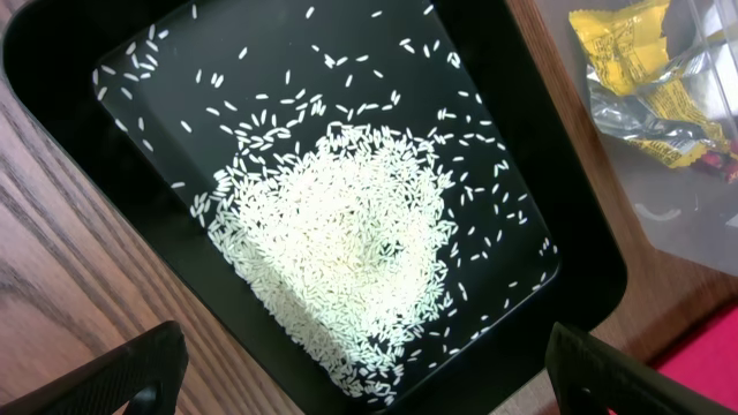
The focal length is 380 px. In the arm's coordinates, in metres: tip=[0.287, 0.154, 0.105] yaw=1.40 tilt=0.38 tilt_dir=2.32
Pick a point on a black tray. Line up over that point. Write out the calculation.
Black tray: pixel (70, 30)
Going straight down, the gripper lands at: (318, 239)
Gap right in the image ≈ -0.098 m
Gap up in the image ≈ 0.094 m
Image right, in the arm's axes = (cos(yaw), sin(yaw)) = (cos(1.40), sin(1.40)) = (0.170, 0.985)
Image up, in the arm's axes = (-sin(yaw), cos(yaw)) = (-0.985, 0.170)
Move = gap right × image right + gap up × image up = -0.098 × (0.170, 0.985) + 0.094 × (-0.985, 0.170) = (-0.109, -0.081) m
New position = tip + move = (0.287, 0.154) + (-0.109, -0.081) = (0.178, 0.073) m
Length of the move = √((-0.109)² + (-0.081)²) = 0.136 m
Lined up to begin with (within 0.02 m)? 0.136 ≥ 0.02, so no
